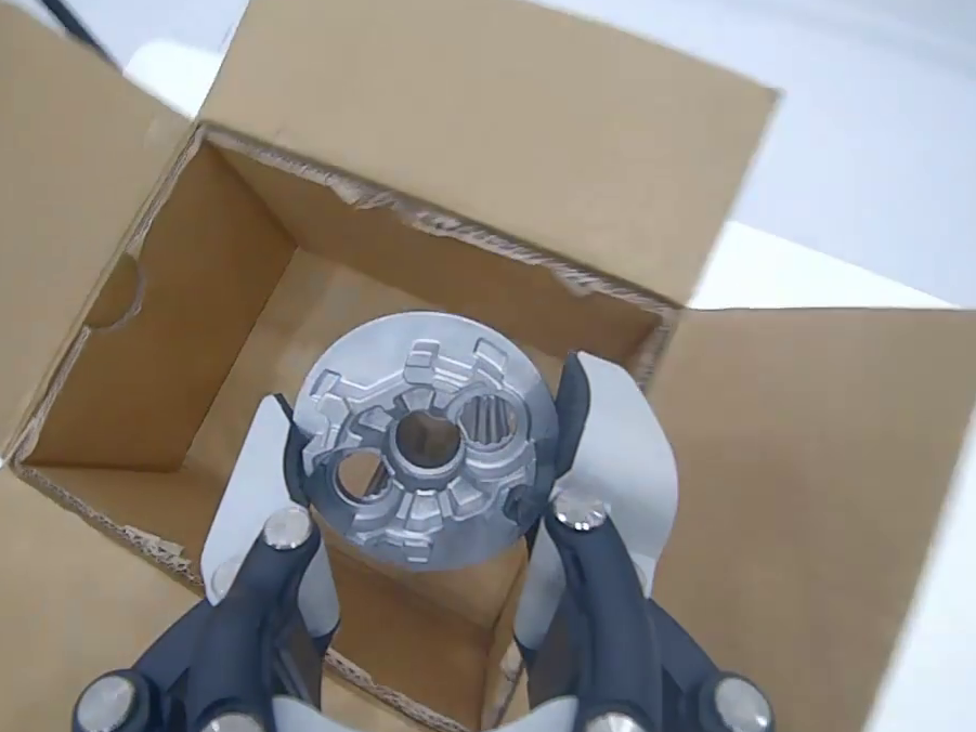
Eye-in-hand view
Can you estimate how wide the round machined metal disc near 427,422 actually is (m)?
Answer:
0.053 m.
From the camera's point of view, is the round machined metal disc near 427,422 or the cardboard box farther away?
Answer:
The cardboard box.
